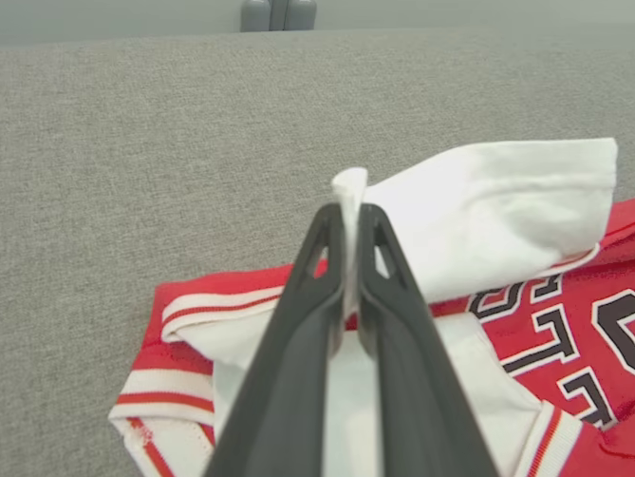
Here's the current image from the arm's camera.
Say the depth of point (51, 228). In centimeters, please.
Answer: Depth: 21.1 centimeters.
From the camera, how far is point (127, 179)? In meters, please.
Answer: It's 0.234 meters away.
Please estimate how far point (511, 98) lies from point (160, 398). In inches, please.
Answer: It's about 12.1 inches.
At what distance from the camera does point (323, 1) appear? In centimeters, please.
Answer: That's 63.5 centimeters.
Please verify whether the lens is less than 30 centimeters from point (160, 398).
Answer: Yep
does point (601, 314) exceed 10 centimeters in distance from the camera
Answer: Yep
